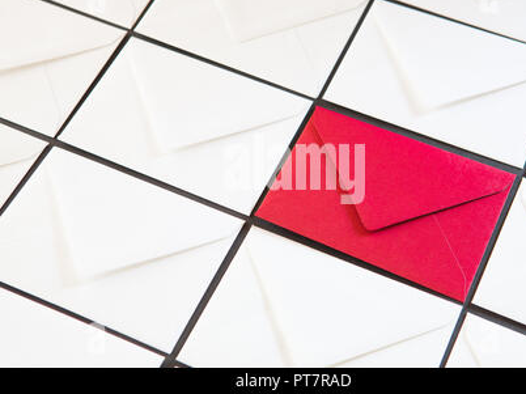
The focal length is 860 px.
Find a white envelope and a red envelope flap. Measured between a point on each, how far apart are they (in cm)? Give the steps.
White envelope: pixel (315, 313), depth ≈ 58.1 cm
Red envelope flap: pixel (404, 173), depth ≈ 63.1 cm
Gap in the image plane ≈ 11.6 cm
Depth gap = 63.1 - 58.1 = 5.0 cm
Distance = √(gap in the image plane² + depth gap²) = √(11.6² + 5.0²) = 12.6 cm
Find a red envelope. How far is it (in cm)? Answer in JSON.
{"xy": [398, 204], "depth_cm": 61.5}
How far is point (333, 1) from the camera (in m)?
0.716
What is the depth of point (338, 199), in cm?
61.7
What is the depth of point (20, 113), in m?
0.645
